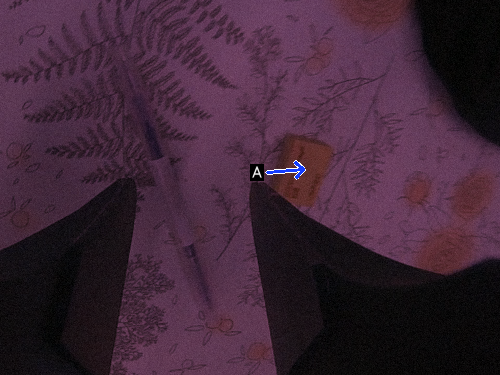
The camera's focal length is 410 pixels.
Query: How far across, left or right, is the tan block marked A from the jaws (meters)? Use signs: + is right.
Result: +0.053
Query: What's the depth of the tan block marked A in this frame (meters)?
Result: 0.197
